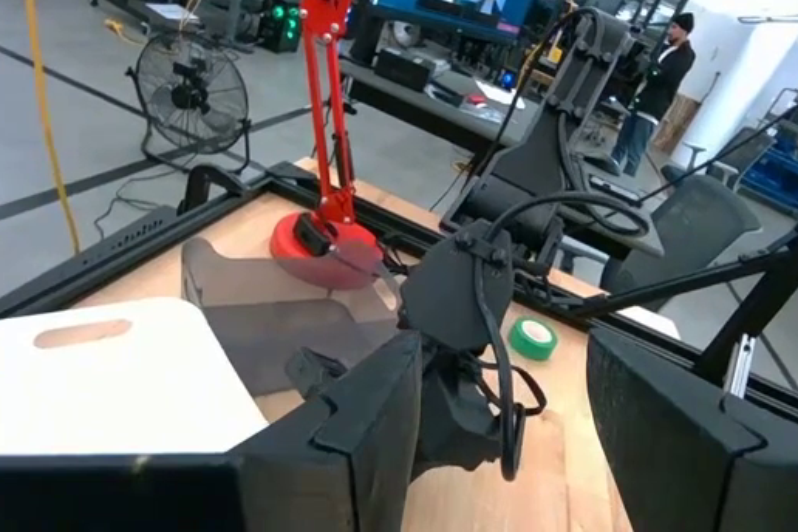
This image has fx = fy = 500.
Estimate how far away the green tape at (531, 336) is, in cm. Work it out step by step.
Actual span ≈ 5.9 cm
Edge pixels: (511, 328), (552, 349)
Span in pixels = sqrt((552 - 511)^2 + (349 - 328)^2) = 46 px
Distance from the camera = focal length * actual span / span in pixels = 500 * 5.9 / 46 = 64.1 cm
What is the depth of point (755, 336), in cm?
71.4
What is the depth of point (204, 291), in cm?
49.4
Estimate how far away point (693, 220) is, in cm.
145.1
